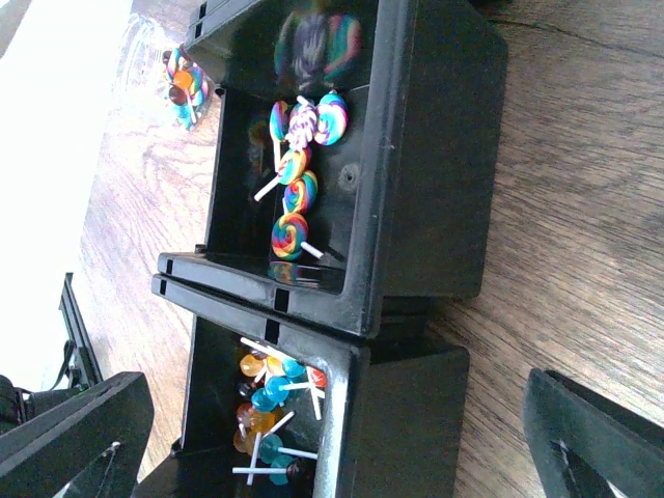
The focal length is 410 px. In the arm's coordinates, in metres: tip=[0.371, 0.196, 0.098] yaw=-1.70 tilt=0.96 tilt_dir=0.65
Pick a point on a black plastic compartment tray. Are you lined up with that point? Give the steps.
Black plastic compartment tray: at (395, 393)
Spot straight below the gripper: (354, 392)
Error right in the picture ≈ -0.009 m, after correcting for the viewing angle (in raw pixels, the point is right of the landing spot)
Error up in the picture ≈ -0.004 m
Picture right, in the arm's axes = (cos(yaw), sin(yaw)) = (cos(-1.70), sin(-1.70)) = (-0.129, -0.992)
Picture up, in the arm's axes = (-sin(yaw), cos(yaw)) = (0.992, -0.129)
Move = error right · picture right + error up · picture up = -0.009 · (-0.129, -0.992) + (-0.004) · (0.992, -0.129) = (-0.003, 0.009) m
Target = tip + move = (0.371, 0.196) + (-0.003, 0.009) = (0.368, 0.205) m
Distance to move = √((-0.003)² + 0.009²) = 0.009 m
Lined up (within 0.02 m)? 0.009 < 0.02, so yes
